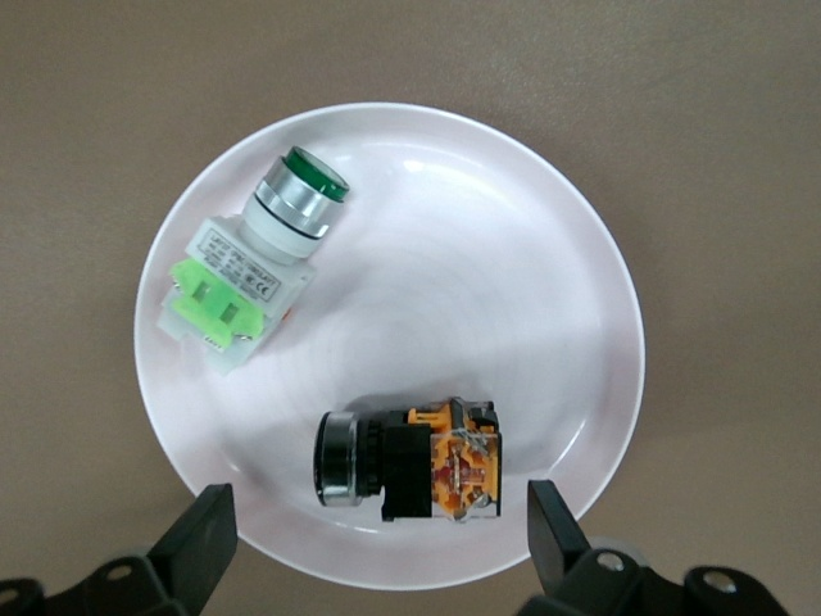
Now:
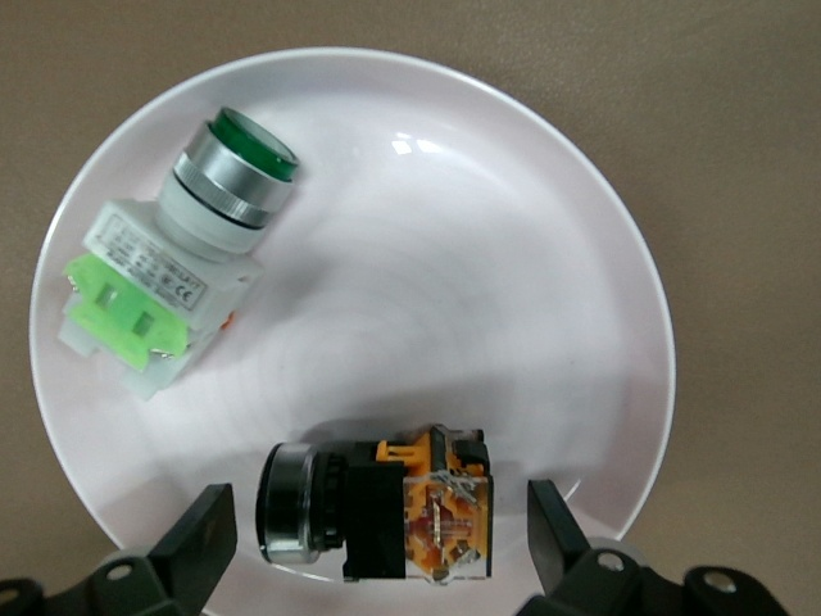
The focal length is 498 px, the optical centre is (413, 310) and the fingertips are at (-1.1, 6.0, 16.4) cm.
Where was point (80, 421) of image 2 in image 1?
[169, 393]
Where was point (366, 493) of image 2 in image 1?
[400, 447]
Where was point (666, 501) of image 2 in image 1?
[643, 460]
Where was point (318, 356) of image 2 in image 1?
[359, 341]
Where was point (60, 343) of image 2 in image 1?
[158, 329]
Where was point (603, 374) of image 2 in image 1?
[589, 354]
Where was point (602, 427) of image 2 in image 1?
[588, 397]
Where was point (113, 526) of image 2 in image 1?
[194, 484]
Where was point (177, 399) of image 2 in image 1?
[244, 377]
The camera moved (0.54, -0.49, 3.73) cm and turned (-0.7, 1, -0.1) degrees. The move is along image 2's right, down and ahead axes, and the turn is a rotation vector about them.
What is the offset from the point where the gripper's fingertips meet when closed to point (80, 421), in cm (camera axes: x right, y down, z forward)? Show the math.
Same point in image 1: (169, 393)
Lens distortion: small
Without the rotation = (169, 393) rotated by (0.7, -1, 0.1) degrees = (158, 387)
Shift in x = 158 − 80 = 78 px
Pixels from centre = 158 − 413 = -255 px
Depth = (focal length × move right − pixels from centre × move ahead) ÷ shift = (498 × 0.54 − (-255) × 3.73) ÷ 78 = (268.92 − (-951.15)) ÷ 78 = 1220.07 ÷ 78 = 15.6 cm
Right of the camera ≈ -10.6 cm
Down from the camera ≈ 3.5 cm
Offset = (right, down, depth) − fingertips = (-10.6, 3.5, 15.6) − (-1.1, 6.0, 16.4) = (-9.5, -2.5, -0.8) cm
Between the fingers? no
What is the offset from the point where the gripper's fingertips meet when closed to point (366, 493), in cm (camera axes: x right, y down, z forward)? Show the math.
Same point in image 1: (400, 447)
Lens distortion: small
Without the rotation = (400, 447) rotated by (0.7, -1, 0.1) degrees = (391, 441)
Shift in y = 441 − 493 = -52 px
Pixels from centre = 441 − 310 = 131 px
Depth = (focal length × move down − pixels from centre × move ahead) ÷ shift = (498 × (-0.49) − 131 × 3.73) ÷ (-52) = (-244.02 − 488.63) ÷ (-52) = -732.65 ÷ (-52) = 14.1 cm
Right of the camera = (x − centre x) × depth ÷ focal length = (366 − 413) × 14.1 ÷ 498 = -1.3 cm
Down from the camera = (y − centre y) × depth ÷ focal length = (493 − 310) × 14.1 ÷ 498 = 5.2 cm
Offset = (right, down, depth) − fingertips = (-1.3, 5.2, 14.1) − (-1.1, 6.0, 16.4) = (-0.2, -0.8, -2.3) cm
Between the fingers? maybe
